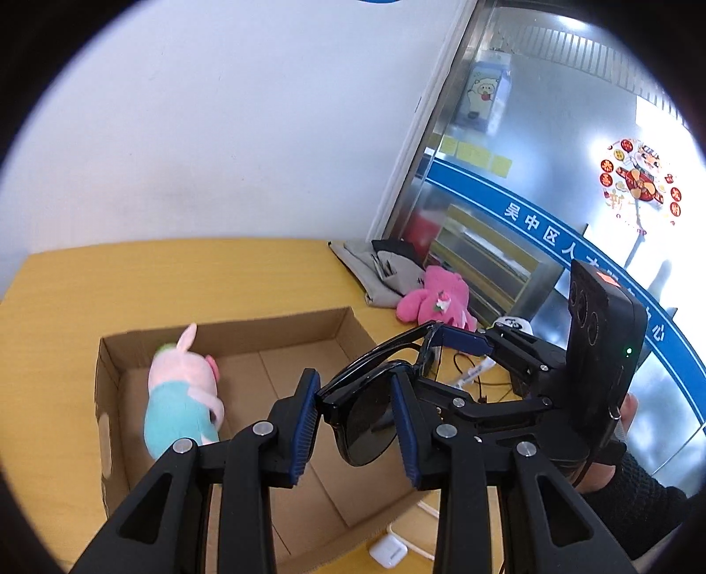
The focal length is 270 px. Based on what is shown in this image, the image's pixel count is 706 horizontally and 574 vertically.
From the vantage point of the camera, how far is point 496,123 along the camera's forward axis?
2.300 ft

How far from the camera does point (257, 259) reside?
0.72 metres

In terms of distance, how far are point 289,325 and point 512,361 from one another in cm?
35.7

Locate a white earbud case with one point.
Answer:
(387, 552)

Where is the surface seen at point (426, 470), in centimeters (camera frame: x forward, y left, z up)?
(6.4, -2.0, -4.6)

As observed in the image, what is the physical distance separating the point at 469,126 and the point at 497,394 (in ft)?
3.02

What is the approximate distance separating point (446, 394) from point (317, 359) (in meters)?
0.38

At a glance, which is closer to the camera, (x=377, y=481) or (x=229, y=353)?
(x=377, y=481)

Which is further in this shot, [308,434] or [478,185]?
[478,185]

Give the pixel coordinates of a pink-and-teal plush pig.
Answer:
[183,398]

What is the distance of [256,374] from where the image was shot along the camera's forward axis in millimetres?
411

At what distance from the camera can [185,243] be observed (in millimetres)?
657

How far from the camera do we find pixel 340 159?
80.3cm

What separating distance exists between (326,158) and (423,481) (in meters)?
0.89

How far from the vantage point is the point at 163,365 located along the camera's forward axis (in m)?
0.26

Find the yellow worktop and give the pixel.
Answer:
[177, 283]

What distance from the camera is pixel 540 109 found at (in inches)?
22.00

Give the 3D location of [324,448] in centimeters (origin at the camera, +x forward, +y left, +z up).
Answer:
(34.8, 4.3, -20.3)

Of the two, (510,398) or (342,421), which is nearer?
(342,421)

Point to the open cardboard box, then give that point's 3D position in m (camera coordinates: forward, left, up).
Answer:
(336, 499), at (0.288, 0.024, -0.252)

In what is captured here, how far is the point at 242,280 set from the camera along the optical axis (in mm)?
617
